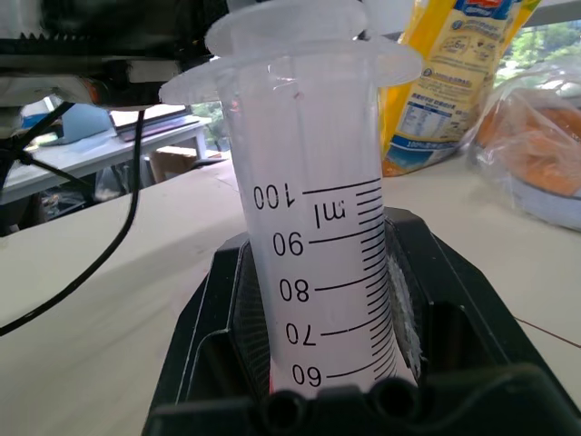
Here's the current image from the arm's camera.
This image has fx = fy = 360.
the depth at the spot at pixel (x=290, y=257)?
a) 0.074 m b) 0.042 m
a
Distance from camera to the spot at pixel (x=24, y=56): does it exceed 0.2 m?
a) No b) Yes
a
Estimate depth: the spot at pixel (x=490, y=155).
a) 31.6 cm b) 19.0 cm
a
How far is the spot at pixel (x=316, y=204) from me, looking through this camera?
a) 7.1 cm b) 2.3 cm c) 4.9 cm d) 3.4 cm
a
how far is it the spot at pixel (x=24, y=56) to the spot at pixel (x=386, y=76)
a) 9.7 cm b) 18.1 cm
a
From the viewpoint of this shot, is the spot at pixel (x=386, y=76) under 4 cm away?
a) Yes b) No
b
